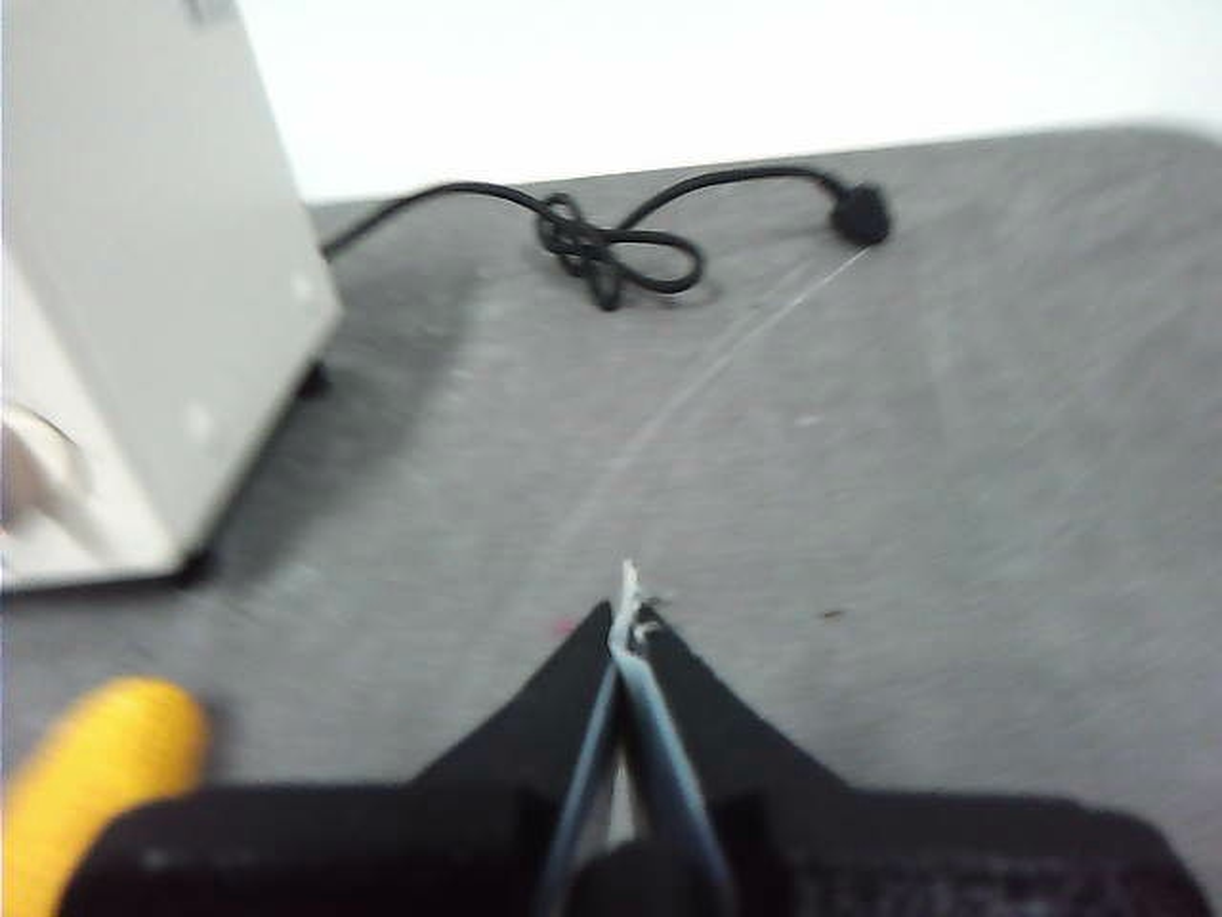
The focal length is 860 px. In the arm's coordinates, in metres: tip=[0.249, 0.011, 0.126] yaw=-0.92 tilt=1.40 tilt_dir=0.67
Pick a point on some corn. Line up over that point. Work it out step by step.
Corn: pixel (96, 784)
Spot straight below the gripper: below the picture
Offset right in the picture: about -0.153 m
Offset up in the picture: about 0.054 m
Picture right, in the arm's axes = (cos(yaw), sin(yaw)) = (cos(-0.92), sin(-0.92)) = (0.606, -0.796)
Picture up, in the arm's axes = (-sin(yaw), cos(yaw)) = (0.796, 0.606)
Move = offset right * picture right + offset up * picture up = -0.153 * (0.606, -0.796) + 0.054 * (0.796, 0.606) = (-0.050, 0.155) m
Goal = tip + move = (0.249, 0.011) + (-0.050, 0.155) = (0.199, 0.166) m
Distance to move = sqrt((-0.050)^2 + 0.155^2) = 0.163 m
Lined up before moving (within 0.02 m)? 0.163 >= 0.02, so no
